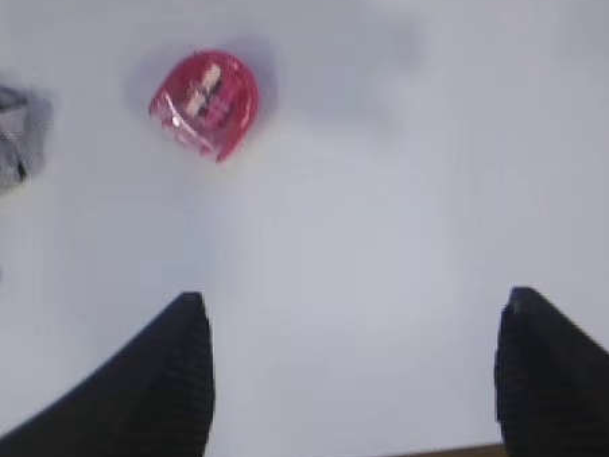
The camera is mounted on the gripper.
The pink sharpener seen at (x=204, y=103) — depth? 26.3 cm
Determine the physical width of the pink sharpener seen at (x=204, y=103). 3.8 cm
